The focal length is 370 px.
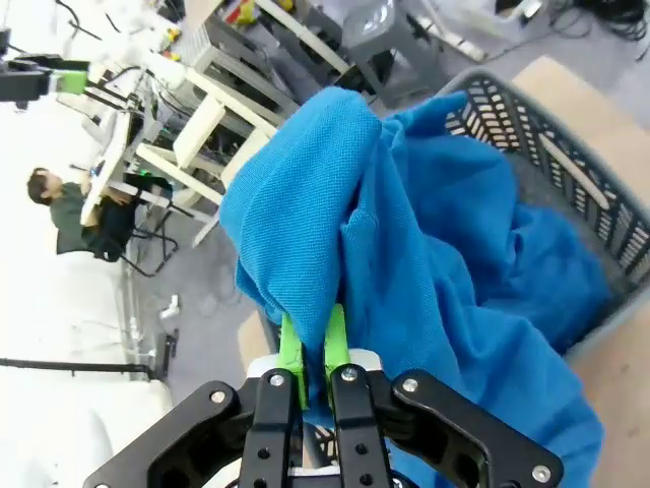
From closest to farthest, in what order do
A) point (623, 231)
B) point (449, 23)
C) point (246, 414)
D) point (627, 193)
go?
point (246, 414) < point (627, 193) < point (623, 231) < point (449, 23)

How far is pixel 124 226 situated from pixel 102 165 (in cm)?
43.9

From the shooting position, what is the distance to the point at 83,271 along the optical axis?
2684 mm

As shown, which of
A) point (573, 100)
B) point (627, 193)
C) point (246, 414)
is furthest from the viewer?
point (573, 100)

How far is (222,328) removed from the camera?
2.000 m

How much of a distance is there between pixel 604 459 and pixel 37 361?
2718mm

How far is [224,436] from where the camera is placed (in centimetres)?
9.2

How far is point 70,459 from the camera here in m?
1.621

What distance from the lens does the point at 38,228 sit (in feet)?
8.127

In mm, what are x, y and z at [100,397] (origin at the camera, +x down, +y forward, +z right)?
(955, 2018, -1498)

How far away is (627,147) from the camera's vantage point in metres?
0.264

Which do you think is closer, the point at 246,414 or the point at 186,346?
the point at 246,414

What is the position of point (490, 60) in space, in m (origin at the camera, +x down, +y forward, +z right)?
(-0.836, 1.344, 0.716)

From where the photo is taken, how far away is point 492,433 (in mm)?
76

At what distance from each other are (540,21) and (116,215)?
2.510 m

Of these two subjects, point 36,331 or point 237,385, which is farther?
point 36,331

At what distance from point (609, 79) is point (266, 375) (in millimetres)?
1553

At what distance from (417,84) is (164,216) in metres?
2.264

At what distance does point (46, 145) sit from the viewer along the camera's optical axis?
257.4cm

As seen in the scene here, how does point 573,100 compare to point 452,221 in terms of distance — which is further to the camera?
point 573,100

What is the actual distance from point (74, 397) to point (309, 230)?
8.511 feet

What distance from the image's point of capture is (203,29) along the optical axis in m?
1.641

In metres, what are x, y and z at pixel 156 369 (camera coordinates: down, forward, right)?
(0.839, 2.405, -1.215)
